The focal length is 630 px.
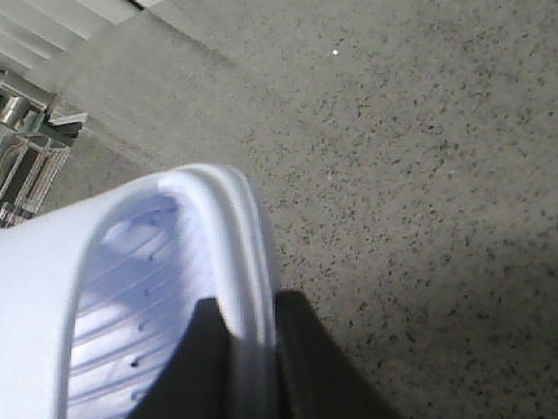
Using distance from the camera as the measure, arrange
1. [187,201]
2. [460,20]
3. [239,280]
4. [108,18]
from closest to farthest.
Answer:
[239,280]
[187,201]
[460,20]
[108,18]

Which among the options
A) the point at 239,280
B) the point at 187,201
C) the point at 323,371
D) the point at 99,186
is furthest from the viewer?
the point at 99,186

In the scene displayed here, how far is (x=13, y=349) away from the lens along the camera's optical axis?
0.138m

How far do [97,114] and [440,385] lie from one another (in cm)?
72.0

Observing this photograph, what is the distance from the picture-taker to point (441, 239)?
0.299 metres

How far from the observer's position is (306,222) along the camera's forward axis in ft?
1.266

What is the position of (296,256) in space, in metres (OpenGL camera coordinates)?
(0.010, -0.027, -0.378)

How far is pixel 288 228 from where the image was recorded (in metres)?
0.397

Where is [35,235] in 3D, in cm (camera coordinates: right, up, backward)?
(-6.1, -0.7, -15.9)

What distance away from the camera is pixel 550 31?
1.004 ft

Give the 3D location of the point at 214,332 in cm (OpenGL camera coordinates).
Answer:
(-1.0, -1.9, -9.8)

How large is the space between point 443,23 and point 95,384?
0.291m

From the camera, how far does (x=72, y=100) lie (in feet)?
3.476

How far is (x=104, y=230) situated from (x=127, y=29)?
2.991 ft

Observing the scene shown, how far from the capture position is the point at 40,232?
0.159 m

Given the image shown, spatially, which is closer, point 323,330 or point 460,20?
point 323,330

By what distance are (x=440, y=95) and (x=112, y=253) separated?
0.233 metres

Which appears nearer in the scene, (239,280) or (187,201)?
(239,280)

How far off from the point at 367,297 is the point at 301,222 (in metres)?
0.085

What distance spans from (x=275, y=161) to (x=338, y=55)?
0.290ft

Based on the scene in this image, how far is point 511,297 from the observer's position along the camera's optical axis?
259 millimetres

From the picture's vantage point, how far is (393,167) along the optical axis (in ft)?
1.140

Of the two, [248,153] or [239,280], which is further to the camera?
[248,153]
